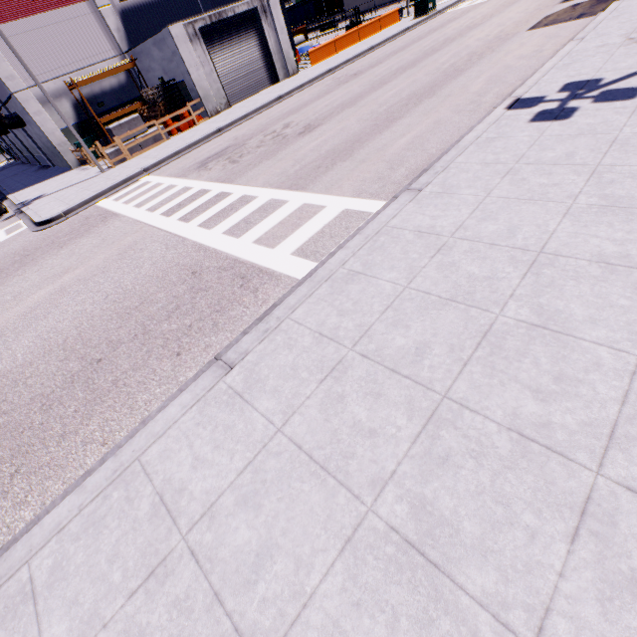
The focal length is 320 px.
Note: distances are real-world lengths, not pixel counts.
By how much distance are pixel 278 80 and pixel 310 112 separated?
12750mm

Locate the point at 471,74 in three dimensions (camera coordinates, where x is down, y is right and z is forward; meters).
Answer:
(-9.34, 5.84, 12.17)

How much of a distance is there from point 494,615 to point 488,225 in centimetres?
474

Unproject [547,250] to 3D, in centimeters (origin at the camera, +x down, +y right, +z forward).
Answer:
(-92, 308, 428)

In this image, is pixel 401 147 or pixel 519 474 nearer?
pixel 519 474

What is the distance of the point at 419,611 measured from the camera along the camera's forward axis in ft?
7.31

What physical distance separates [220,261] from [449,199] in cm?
498

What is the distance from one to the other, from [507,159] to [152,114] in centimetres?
2448

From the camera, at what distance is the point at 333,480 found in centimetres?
300

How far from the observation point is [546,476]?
256cm

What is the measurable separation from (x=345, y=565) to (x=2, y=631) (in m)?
3.26

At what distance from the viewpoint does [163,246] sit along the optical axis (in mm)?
8961

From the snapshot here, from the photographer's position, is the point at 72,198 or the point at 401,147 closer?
the point at 401,147

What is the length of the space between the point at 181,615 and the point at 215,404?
6.50 ft

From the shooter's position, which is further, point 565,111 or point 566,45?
point 566,45

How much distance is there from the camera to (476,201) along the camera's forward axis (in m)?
5.57

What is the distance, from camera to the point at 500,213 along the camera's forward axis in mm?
5141

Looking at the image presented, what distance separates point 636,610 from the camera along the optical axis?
1960 mm

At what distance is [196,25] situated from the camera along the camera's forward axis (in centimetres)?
1973

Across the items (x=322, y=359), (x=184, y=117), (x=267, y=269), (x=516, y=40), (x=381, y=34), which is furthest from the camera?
(x=381, y=34)

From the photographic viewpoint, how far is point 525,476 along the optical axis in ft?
8.53

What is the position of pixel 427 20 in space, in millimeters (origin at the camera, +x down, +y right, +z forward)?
(-25358, 9271, 27094)

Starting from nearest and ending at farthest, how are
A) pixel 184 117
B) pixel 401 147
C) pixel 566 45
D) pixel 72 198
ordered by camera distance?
pixel 401 147 < pixel 566 45 < pixel 72 198 < pixel 184 117
